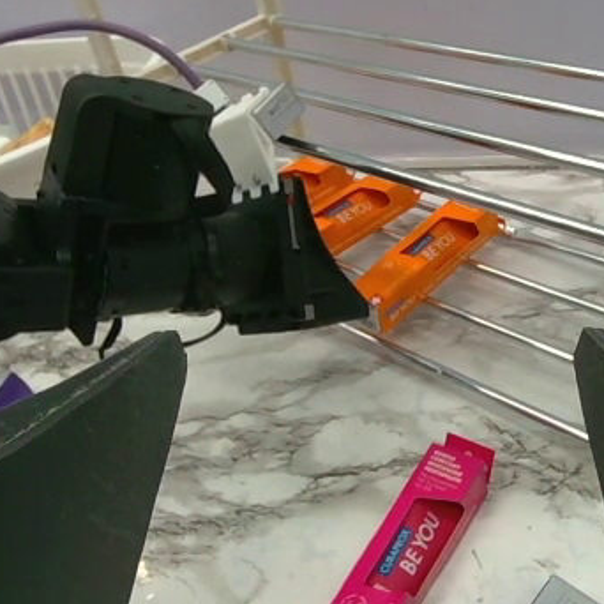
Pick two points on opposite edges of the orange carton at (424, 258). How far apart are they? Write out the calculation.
True size ≈ 4.5 cm
Edges: (407, 239), (443, 280)
Size in the image = √((443 − 407)² + (280 − 239)²) = 55 px
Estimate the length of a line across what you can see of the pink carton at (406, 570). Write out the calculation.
True size ≈ 4.0 cm
Edges: (368, 546), (429, 585)
Size in the image = √((429 − 368)² + (585 − 546)²) = 72 px
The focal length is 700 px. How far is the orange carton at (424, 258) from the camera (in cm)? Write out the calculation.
Depth = focal length × true size / size in the image = 700 × 4.5 / 55 = 57.3 cm
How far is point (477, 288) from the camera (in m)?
0.612
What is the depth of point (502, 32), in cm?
71.6
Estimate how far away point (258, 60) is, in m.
0.739
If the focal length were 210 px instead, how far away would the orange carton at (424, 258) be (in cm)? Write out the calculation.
Depth = focal length × true size / size in the image = 210 × 4.5 / 55 = 17.2 cm
